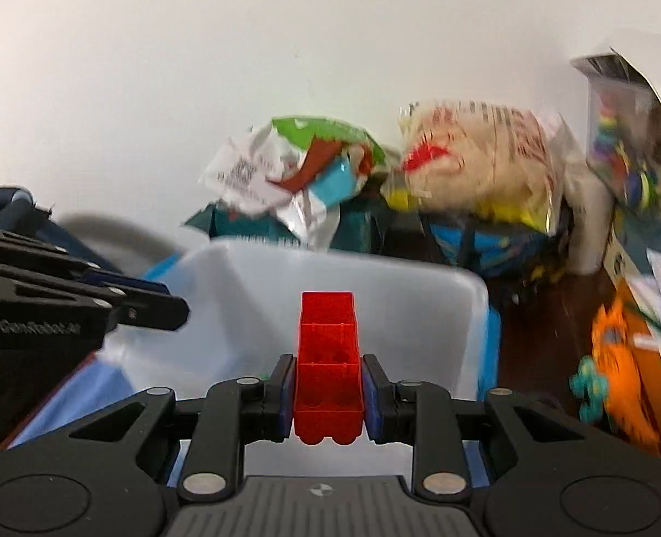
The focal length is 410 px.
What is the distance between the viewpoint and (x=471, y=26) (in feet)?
1.842

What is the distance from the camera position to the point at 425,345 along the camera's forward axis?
14.33 inches

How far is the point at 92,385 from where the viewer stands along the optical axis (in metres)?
0.413

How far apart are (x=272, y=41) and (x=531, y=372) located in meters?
0.684

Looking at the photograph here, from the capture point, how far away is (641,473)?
4.7 centimetres

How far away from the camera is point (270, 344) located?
0.443m

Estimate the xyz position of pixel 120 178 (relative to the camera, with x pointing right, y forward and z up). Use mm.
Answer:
(-528, 916, 226)

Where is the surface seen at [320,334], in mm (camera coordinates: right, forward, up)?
(-4, 141, -23)

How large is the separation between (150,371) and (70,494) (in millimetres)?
217

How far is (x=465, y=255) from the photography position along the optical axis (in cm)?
51.5

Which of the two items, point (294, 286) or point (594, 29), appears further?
point (594, 29)

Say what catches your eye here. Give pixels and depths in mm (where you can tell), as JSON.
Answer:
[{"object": "translucent container", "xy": [360, 293]}, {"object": "red building block", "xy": [327, 365], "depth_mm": 129}]

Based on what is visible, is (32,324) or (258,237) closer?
(32,324)

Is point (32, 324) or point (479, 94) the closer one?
point (32, 324)

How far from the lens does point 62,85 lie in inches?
32.18

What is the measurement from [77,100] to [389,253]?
858mm

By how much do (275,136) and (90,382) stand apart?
41.2cm

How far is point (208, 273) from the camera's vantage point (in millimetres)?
400
